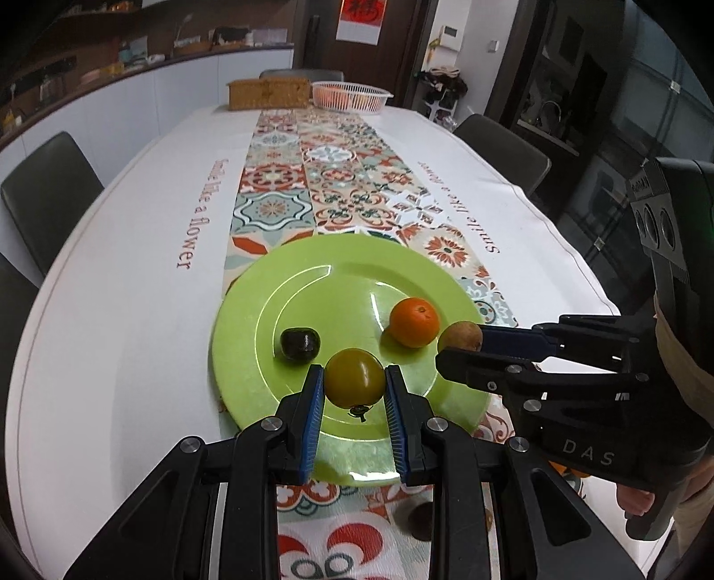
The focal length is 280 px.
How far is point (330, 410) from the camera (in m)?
0.175
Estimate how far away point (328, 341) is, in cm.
20.8
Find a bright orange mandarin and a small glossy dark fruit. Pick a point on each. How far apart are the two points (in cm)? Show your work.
Bright orange mandarin: at (414, 321), depth ≈ 19.5 cm
Small glossy dark fruit: at (300, 344), depth ≈ 18.0 cm
Difference across the image ≈ 8.1 cm
Depth difference = 19.5 − 18.0 = 1.5 cm
Total distance = √(difference across the image² + depth difference²) = √(8.1² + 1.5²) = 8.2 cm
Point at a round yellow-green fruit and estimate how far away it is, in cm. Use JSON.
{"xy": [355, 379], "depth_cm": 10.6}
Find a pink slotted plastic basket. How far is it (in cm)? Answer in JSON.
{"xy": [353, 94], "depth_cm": 65.2}
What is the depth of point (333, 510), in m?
0.137
